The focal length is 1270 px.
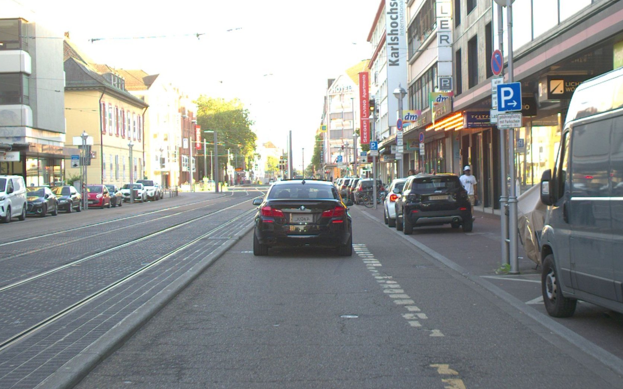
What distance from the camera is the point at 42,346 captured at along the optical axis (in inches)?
432

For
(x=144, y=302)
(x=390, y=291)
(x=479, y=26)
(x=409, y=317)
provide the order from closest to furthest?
1. (x=409, y=317)
2. (x=144, y=302)
3. (x=390, y=291)
4. (x=479, y=26)

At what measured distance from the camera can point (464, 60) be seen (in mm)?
56033

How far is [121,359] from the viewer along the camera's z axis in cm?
1073

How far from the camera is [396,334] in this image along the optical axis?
12205 millimetres

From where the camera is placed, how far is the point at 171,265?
21049 millimetres

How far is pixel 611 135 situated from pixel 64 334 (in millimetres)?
5279

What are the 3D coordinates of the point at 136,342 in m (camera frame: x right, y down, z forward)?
(-1.60, 1.34, 11.66)

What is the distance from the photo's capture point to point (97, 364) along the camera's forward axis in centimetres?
995

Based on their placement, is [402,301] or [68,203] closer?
[402,301]

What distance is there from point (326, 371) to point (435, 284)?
800cm

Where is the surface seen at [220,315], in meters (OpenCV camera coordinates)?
(-1.00, 1.32, 14.00)

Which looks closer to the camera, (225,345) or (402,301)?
(225,345)

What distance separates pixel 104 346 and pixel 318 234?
12507mm

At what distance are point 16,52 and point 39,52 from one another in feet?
6.57

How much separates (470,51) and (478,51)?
400 centimetres

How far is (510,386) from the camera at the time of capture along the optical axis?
365 inches

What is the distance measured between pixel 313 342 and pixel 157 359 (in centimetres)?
157

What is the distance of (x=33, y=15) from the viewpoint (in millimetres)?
75859

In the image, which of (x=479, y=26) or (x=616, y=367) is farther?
(x=479, y=26)

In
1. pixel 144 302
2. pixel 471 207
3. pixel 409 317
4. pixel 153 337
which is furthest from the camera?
pixel 471 207

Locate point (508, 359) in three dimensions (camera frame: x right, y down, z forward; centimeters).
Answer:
(164, 137, 1061)

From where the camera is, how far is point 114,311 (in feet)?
45.7
